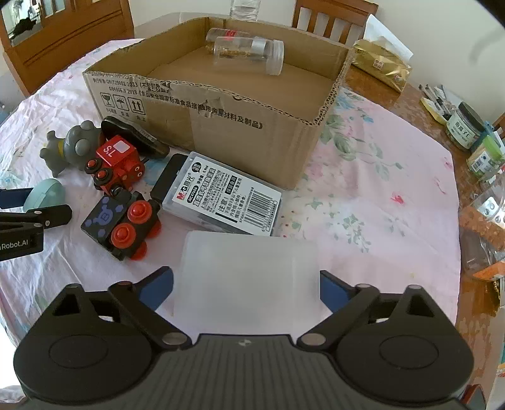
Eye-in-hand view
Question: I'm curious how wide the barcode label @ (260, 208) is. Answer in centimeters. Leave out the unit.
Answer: 2.1

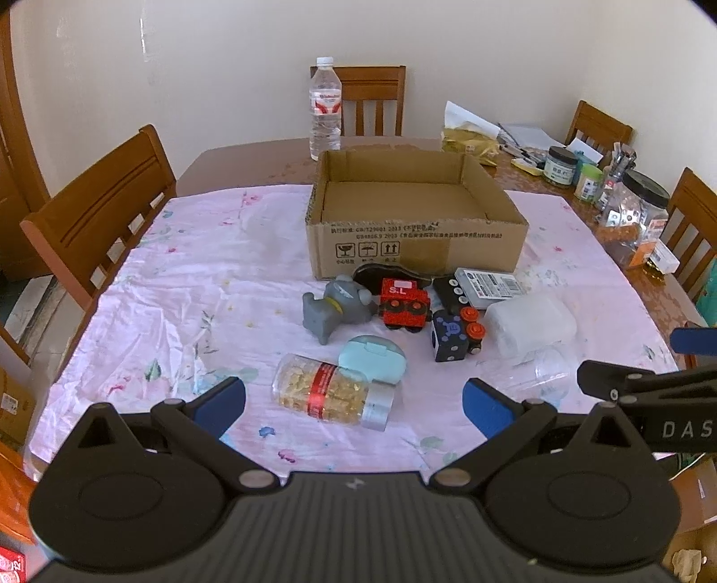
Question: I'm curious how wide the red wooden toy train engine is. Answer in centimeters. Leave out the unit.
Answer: 4.9

